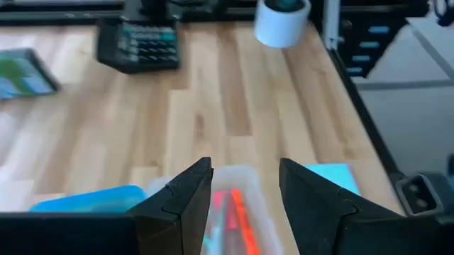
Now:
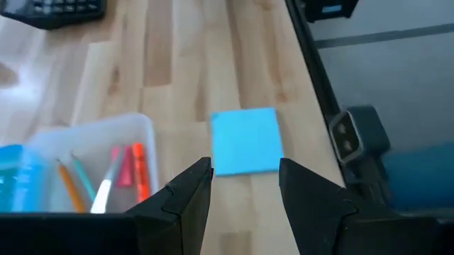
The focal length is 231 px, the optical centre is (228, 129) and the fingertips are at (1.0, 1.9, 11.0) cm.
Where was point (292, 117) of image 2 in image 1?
[362, 173]
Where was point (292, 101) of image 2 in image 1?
[359, 159]
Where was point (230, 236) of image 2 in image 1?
out of view
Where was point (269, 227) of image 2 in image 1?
out of view
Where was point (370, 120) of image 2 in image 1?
[443, 184]
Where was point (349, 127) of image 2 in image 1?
[423, 188]
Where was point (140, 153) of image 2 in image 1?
[240, 199]
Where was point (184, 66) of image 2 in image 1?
[262, 121]
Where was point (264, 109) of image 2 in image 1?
[339, 164]
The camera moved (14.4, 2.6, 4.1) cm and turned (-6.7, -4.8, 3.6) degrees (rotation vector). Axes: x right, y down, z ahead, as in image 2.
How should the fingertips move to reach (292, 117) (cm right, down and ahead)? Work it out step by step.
In image 1: (362, 173)
Lens distortion: small
With the camera's turn undone = (362, 173) rotated by (6.7, 4.8, -3.6) degrees = (389, 138)
Disparity in x = 389 − 292 = 97 px
Pixels from centre = 389 − 228 = 161 px
Depth = (focal length × move right − pixels from centre × move ahead) / disparity = (231 × 14.4 − 161 × 4.1) / 97 = (3326.4 − 660.1) / 97 = 2666.3 / 97 = 27.5 cm
Right of the camera = (x − centre x) × depth / focal length = (292 − 228) × 27.5 / 231 = 7.6 cm
Down from the camera = (y − centre y) × depth / focal length = (117 − 129) × 27.5 / 231 = -1.4 cm
From the fingertips = (right, down, depth) − fingertips = (7.6, -1.4, 27.5) − (1.0, 1.9, 11.0) = (6.6, -3.3, 16.5) cm
Is that point where the fingertips would close? no
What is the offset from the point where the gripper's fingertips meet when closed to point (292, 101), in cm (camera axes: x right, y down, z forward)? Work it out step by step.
In image 1: (359, 159)
Lens distortion: small
With the camera's turn undone = (359, 159) rotated by (6.7, 4.8, -3.6) degrees = (386, 123)
Disparity in x = 386 − 292 = 94 px
Pixels from centre = 386 − 228 = 158 px
Depth = (focal length × move right − pixels from centre × move ahead) / disparity = (231 × 14.4 − 158 × 4.1) / 94 = (3326.4 − 647.8) / 94 = 2678.6 / 94 = 28.5 cm
Right of the camera = (x − centre x) × depth / focal length = (292 − 228) × 28.5 / 231 = 7.9 cm
Down from the camera = (y − centre y) × depth / focal length = (101 − 129) × 28.5 / 231 = -3.5 cm
From the fingertips = (right, down, depth) − fingertips = (7.9, -3.5, 28.5) − (1.0, 1.9, 11.0) = (6.9, -5.4, 17.5) cm
Is that point where the fingertips would close? no
